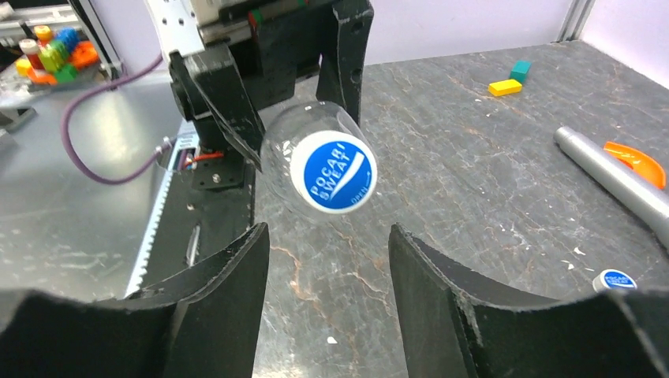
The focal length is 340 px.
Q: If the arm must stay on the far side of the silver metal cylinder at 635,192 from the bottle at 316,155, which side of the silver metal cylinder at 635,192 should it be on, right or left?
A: Right.
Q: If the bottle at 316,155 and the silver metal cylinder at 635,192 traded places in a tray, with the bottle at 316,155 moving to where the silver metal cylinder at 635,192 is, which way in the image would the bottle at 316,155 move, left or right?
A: Right.
